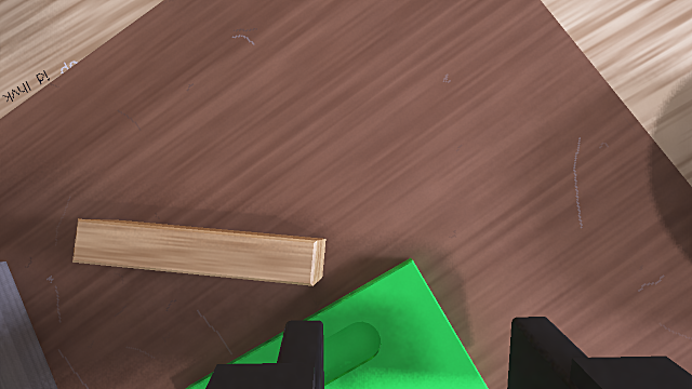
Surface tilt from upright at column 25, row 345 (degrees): 0
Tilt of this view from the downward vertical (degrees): 6
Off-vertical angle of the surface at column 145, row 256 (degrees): 90
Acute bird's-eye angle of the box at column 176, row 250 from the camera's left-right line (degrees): 5
